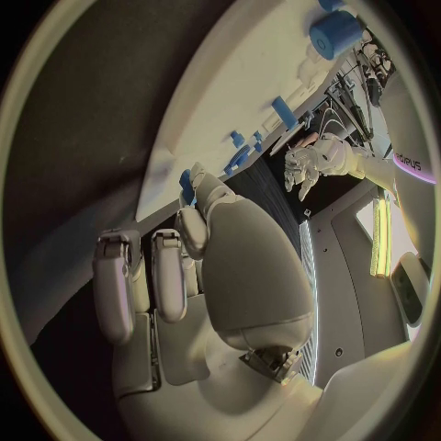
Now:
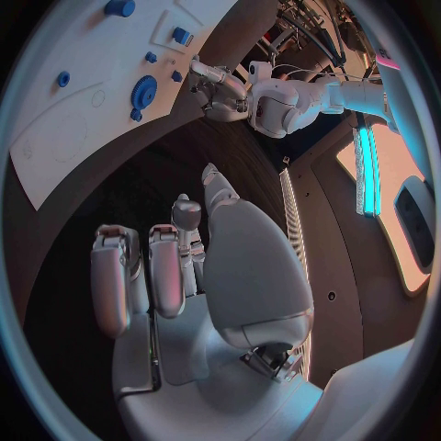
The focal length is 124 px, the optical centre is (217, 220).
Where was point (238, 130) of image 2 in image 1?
[267, 179]
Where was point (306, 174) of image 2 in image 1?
[326, 229]
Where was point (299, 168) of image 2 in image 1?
[319, 222]
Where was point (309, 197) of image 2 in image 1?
[326, 253]
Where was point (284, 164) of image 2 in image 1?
[305, 217]
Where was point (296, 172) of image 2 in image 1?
[316, 226]
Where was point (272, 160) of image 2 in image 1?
[294, 211]
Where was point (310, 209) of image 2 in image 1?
[326, 265]
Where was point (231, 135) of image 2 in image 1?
[261, 183]
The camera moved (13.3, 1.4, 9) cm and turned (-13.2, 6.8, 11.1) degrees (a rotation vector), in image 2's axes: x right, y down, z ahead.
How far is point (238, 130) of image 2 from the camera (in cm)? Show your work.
Match in image 1: (267, 179)
Lens distortion: too large to triangulate
Depth ≈ 193.5 cm
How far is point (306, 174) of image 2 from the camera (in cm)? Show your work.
Match in image 1: (326, 229)
Lens distortion: too large to triangulate
Depth ≈ 215.6 cm
